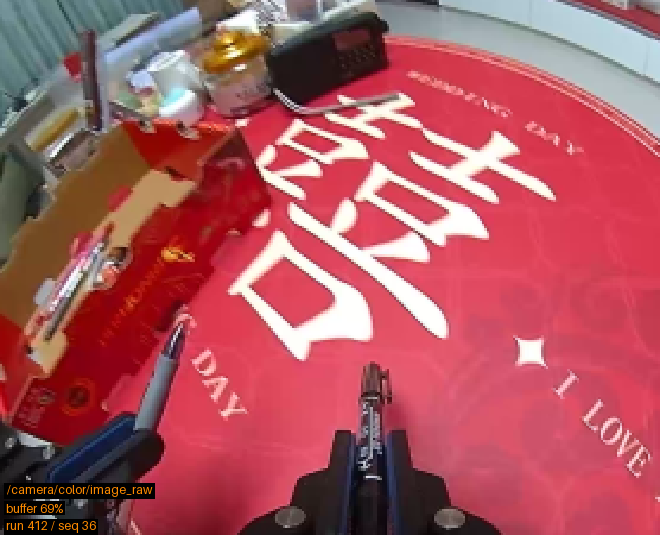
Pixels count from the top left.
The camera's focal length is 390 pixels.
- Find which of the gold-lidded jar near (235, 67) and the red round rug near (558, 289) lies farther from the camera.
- The gold-lidded jar.
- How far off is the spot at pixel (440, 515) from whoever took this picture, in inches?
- 2.7 inches.
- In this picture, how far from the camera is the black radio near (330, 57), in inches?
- 17.7 inches.
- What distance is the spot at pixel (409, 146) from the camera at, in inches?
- 14.7 inches.
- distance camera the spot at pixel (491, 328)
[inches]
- 9.5 inches.
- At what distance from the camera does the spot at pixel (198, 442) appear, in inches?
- 9.7 inches.
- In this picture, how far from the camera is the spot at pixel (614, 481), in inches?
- 6.3 inches.
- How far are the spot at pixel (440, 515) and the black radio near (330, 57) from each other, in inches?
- 19.7 inches.
